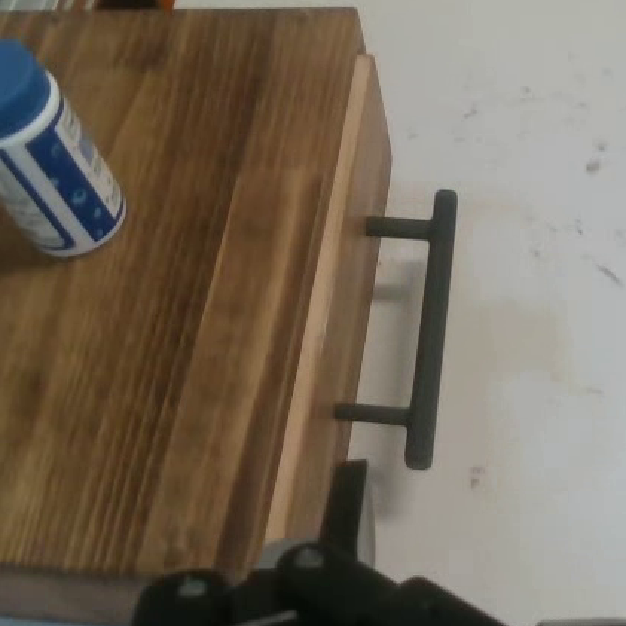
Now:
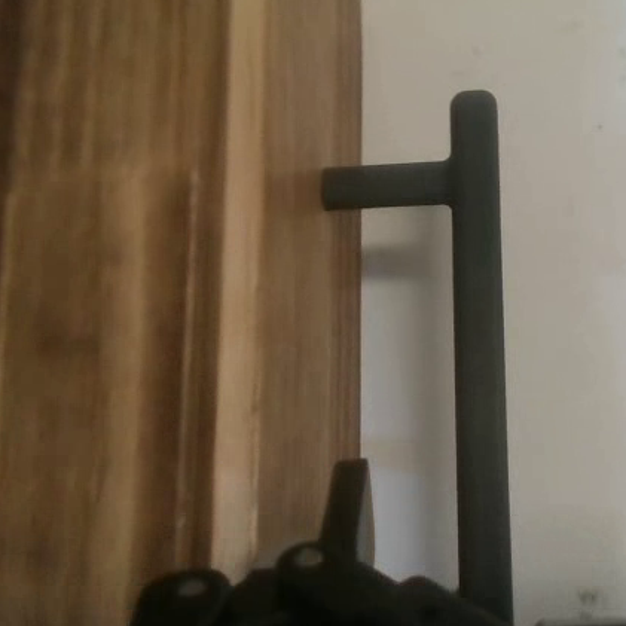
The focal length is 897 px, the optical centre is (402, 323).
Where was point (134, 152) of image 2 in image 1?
[298, 167]
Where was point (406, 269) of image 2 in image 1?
[396, 297]
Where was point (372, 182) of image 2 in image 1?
[390, 224]
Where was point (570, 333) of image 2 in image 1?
[483, 336]
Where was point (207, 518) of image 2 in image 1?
[309, 309]
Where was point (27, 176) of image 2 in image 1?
[247, 170]
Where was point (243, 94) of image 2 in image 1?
[347, 155]
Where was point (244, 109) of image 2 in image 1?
[347, 161]
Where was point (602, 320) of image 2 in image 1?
[501, 331]
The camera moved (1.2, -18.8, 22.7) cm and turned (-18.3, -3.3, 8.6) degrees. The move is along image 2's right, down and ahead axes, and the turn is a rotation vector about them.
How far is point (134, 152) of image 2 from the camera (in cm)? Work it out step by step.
In image 1: (298, 167)
Lens distortion: small
Without the rotation = (298, 167) rotated by (18.3, 3.3, -8.6) degrees = (294, -138)
Parallax in y = -138 − 152 = -290 px
Pixels from centre = -138 − 323 = -461 px
Depth = (focal length × move down − pixels from centre × move ahead) ÷ parallax = (897 × (-18.8) − (-461) × 22.7) ÷ (-290) = (-16863.6 − (-10464.7)) ÷ (-290) = -6398.9 ÷ (-290) = 22.1 cm
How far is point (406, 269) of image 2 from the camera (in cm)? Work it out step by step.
In image 1: (396, 297)
Lens distortion: small
Without the rotation = (396, 297) rotated by (18.3, 3.3, -8.6) degrees = (423, -5)
Parallax in y = -5 − 269 = -274 px
Pixels from centre = -5 − 323 = -328 px
Depth = (focal length × move down − pixels from centre × move ahead) ÷ parallax = (897 × (-18.8) − (-328) × 22.7) ÷ (-274) = (-16863.6 − (-7445.6)) ÷ (-274) = -9418 ÷ (-274) = 34.4 cm
